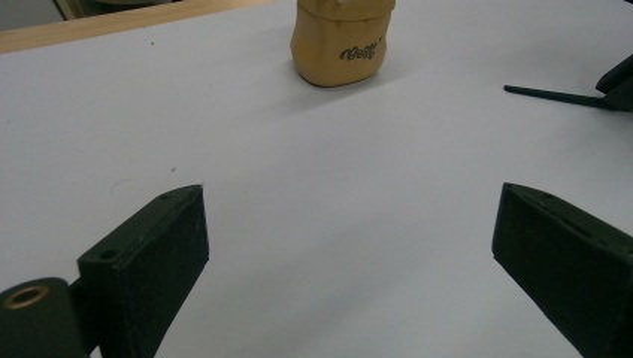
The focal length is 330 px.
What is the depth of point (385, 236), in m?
0.195
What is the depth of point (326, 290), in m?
0.173
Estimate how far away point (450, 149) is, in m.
0.244
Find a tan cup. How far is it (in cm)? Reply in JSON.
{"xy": [339, 36], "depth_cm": 24.8}
